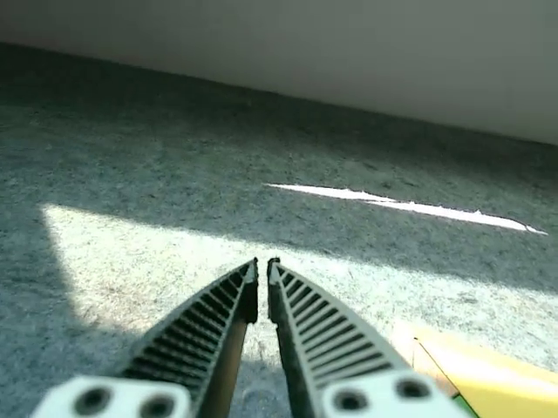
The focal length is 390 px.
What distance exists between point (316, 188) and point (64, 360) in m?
0.216

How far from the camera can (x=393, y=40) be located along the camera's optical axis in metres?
0.407

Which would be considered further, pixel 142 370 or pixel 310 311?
pixel 310 311

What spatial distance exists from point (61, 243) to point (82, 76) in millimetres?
235

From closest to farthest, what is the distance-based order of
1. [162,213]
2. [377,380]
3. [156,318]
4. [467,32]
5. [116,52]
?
[377,380], [156,318], [162,213], [467,32], [116,52]

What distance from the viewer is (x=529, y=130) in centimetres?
45.7

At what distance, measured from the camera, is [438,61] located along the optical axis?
0.416 m

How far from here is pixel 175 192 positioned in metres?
0.303

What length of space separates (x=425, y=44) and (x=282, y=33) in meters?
0.148

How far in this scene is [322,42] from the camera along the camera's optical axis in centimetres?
41.4

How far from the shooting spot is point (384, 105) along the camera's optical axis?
1.488 feet

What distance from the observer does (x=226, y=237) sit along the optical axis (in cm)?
27.7

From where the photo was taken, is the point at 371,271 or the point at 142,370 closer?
the point at 142,370

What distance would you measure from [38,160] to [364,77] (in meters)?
0.325

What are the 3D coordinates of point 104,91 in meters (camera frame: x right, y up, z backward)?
(-0.175, 0.118, -0.397)

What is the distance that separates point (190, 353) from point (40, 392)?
0.146m

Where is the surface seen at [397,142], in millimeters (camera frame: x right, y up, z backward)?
(124, 70, -412)

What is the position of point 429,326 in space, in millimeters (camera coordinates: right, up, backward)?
(95, -74, -250)

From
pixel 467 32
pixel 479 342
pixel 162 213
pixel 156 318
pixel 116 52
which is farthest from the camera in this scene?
pixel 116 52

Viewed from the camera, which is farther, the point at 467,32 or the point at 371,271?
the point at 467,32

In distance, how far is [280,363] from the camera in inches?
8.50

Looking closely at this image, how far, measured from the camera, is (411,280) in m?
0.275

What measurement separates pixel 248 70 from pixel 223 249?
0.250 meters
